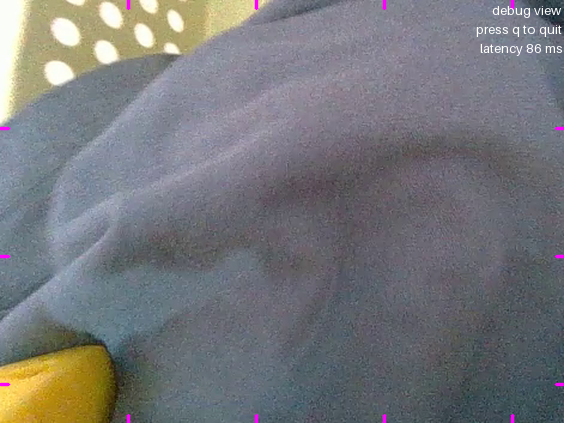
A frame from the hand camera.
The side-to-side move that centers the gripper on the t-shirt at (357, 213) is 2 mm to the right.
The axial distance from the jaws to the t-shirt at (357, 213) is 11 mm.
